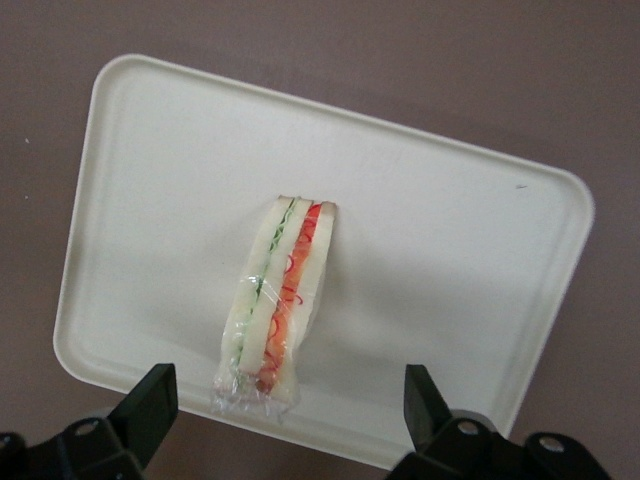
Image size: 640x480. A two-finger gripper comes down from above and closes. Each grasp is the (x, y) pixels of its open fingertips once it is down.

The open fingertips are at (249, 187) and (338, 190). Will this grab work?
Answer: No

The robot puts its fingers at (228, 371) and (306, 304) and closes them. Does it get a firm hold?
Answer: No

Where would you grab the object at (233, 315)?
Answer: [[201, 329], [338, 332]]

